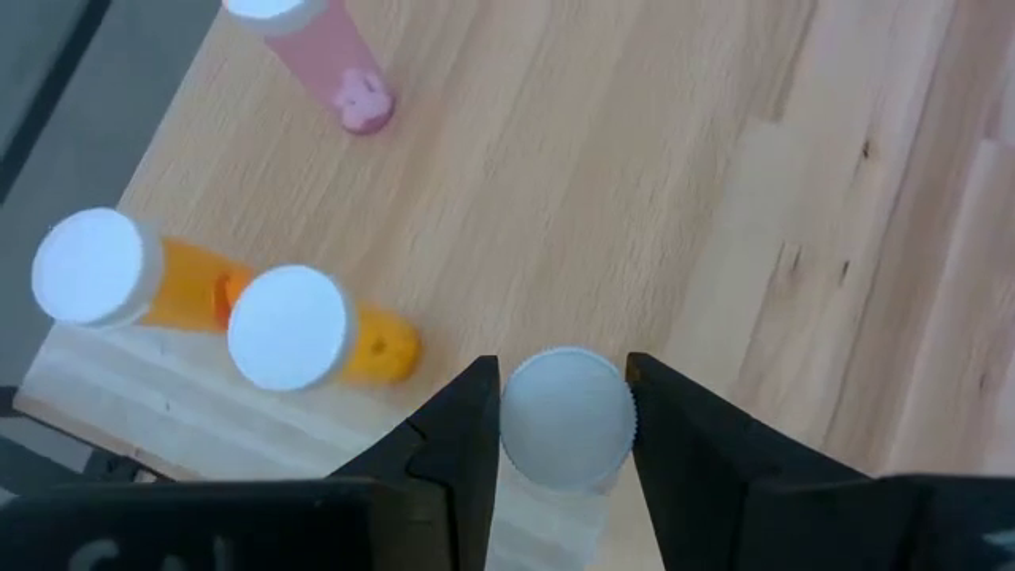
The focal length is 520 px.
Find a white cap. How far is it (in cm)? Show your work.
Pixel: (97, 267)
Edge pixels: (32, 267), (162, 267)
Apparent size = 162 - 32 = 130 px
Real size ≈ 2.7 cm
Depth = focal length · real size / apparent size = 520 · 2.7 / 130 = 10.8 cm
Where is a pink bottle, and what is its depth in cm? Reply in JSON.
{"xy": [308, 30], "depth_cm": 12.8}
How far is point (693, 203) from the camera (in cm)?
16.1
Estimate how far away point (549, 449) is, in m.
0.09
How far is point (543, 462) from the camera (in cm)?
9.2
